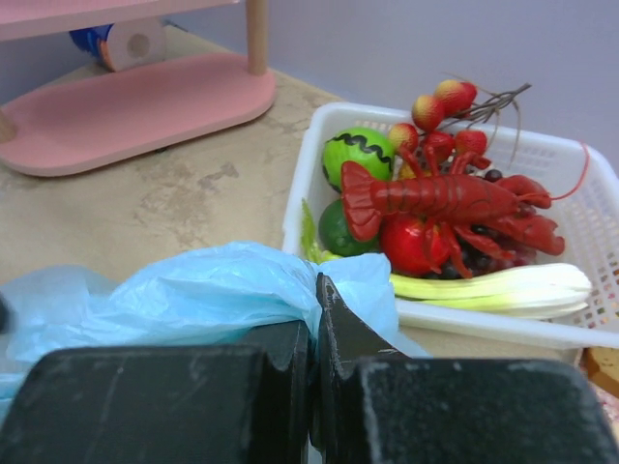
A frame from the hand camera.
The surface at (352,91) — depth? 0.628 metres
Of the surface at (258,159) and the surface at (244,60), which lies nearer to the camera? The surface at (258,159)
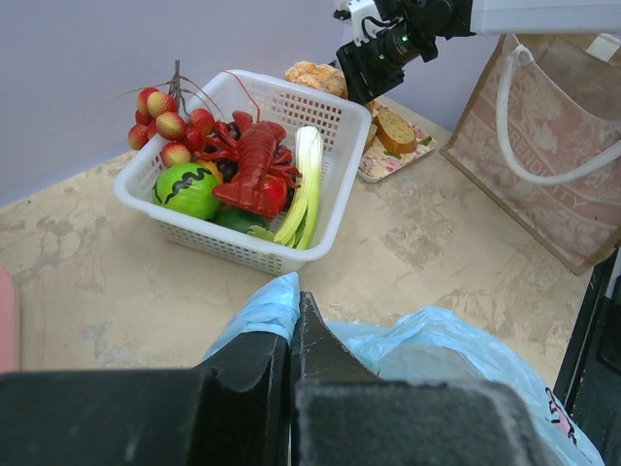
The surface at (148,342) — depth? 0.426 metres
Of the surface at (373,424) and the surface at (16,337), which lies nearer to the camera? The surface at (373,424)
